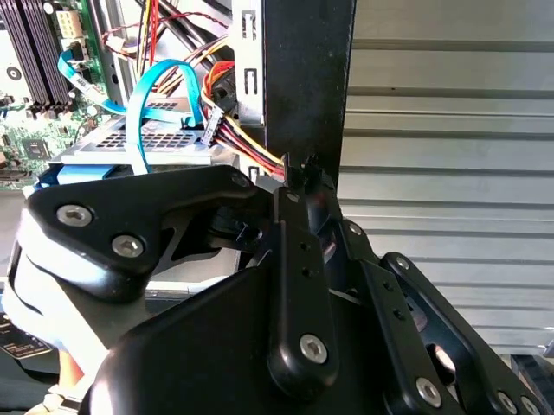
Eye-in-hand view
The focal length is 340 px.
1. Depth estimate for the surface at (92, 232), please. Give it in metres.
Approx. 0.073 meters.
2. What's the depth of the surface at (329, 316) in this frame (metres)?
Approx. 0.075 meters.
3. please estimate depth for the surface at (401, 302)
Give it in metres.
Approx. 0.092 meters.
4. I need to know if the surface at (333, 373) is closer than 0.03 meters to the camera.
No.
